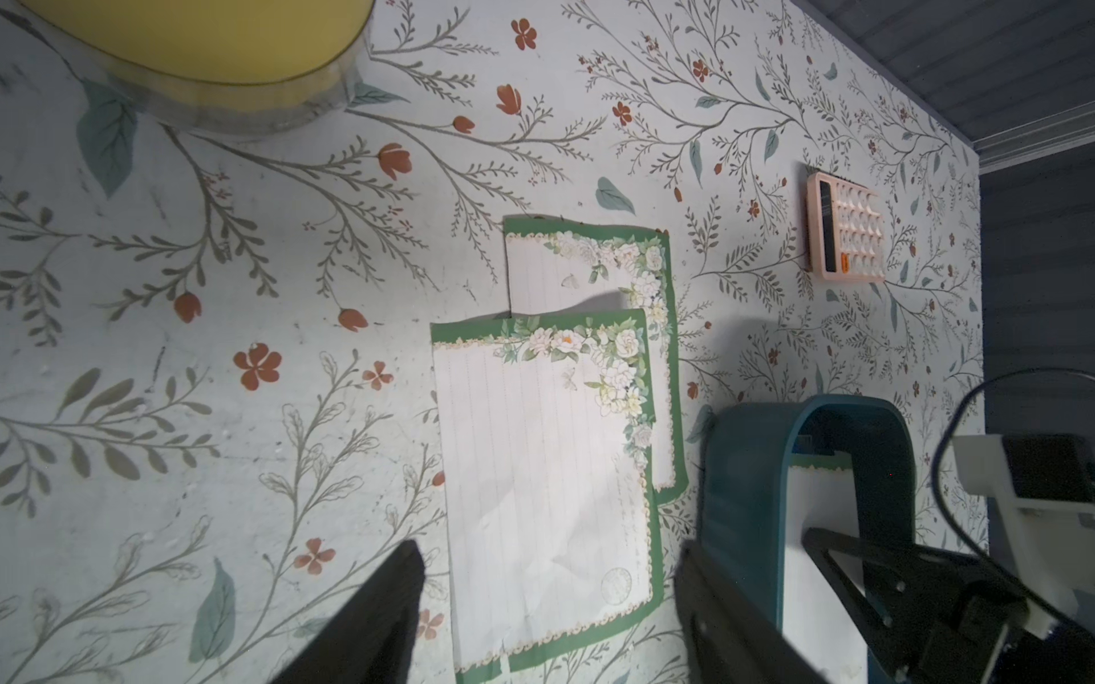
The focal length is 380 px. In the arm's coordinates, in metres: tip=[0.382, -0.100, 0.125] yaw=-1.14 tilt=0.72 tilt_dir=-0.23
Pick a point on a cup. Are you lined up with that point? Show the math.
Cup: at (207, 41)
Going straight down, the gripper lands at: (443, 468)
Offset right in the image ≈ -0.081 m
Offset up in the image ≈ 0.126 m
Image right, in the arm's axes = (cos(yaw), sin(yaw)) = (cos(-1.14), sin(-1.14)) = (0.418, -0.909)
Image up, in the arm's axes = (-sin(yaw), cos(yaw)) = (0.909, 0.418)
Move = offset right · image right + offset up · image up = -0.081 · (0.418, -0.909) + 0.126 · (0.909, 0.418) = (0.081, 0.126) m
Goal = tip + move = (0.382, -0.100) + (0.081, 0.126) = (0.463, 0.026) m
Length of the move = √(0.081² + 0.126²) = 0.150 m
Lined up (within 0.02 m)? 0.150 ≥ 0.02, so no
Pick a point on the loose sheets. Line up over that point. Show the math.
Loose sheets: at (545, 473)
Going straight down, the gripper lands at: (443, 468)
Offset right in the image ≈ 0.056 m
Offset up in the image ≈ -0.009 m
Image right, in the arm's axes = (cos(yaw), sin(yaw)) = (cos(-1.14), sin(-1.14)) = (0.418, -0.909)
Image up, in the arm's axes = (-sin(yaw), cos(yaw)) = (0.909, 0.418)
Move = offset right · image right + offset up · image up = 0.056 · (0.418, -0.909) + (-0.009) · (0.909, 0.418) = (0.015, -0.055) m
Goal = tip + move = (0.382, -0.100) + (0.015, -0.055) = (0.397, -0.155) m
Length of the move = √(0.015² + (-0.055)²) = 0.057 m
Lined up before moving (within 0.02 m)? 0.057 ≥ 0.02, so no
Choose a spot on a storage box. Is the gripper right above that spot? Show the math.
Storage box: at (746, 503)
Going straight down, the gripper lands at: (443, 468)
Offset right in the image ≈ 0.169 m
Offset up in the image ≈ -0.029 m
Image right, in the arm's axes = (cos(yaw), sin(yaw)) = (cos(-1.14), sin(-1.14)) = (0.418, -0.909)
Image up, in the arm's axes = (-sin(yaw), cos(yaw)) = (0.909, 0.418)
Move = offset right · image right + offset up · image up = 0.169 · (0.418, -0.909) + (-0.029) · (0.909, 0.418) = (0.044, -0.166) m
Goal = tip + move = (0.382, -0.100) + (0.044, -0.166) = (0.426, -0.266) m
Length of the move = √(0.044² + (-0.166)²) = 0.172 m
Lined up (within 0.02 m)? 0.172 ≥ 0.02, so no
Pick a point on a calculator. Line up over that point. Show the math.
Calculator: at (844, 231)
Going straight down, the gripper lands at: (443, 468)
Offset right in the image ≈ 0.348 m
Offset up in the image ≈ 0.160 m
Image right, in the arm's axes = (cos(yaw), sin(yaw)) = (cos(-1.14), sin(-1.14)) = (0.418, -0.909)
Image up, in the arm's axes = (-sin(yaw), cos(yaw)) = (0.909, 0.418)
Move = offset right · image right + offset up · image up = 0.348 · (0.418, -0.909) + 0.160 · (0.909, 0.418) = (0.291, -0.249) m
Goal = tip + move = (0.382, -0.100) + (0.291, -0.249) = (0.673, -0.349) m
Length of the move = √(0.291² + (-0.249)²) = 0.383 m
Lined up before moving (within 0.02 m)? 0.383 ≥ 0.02, so no
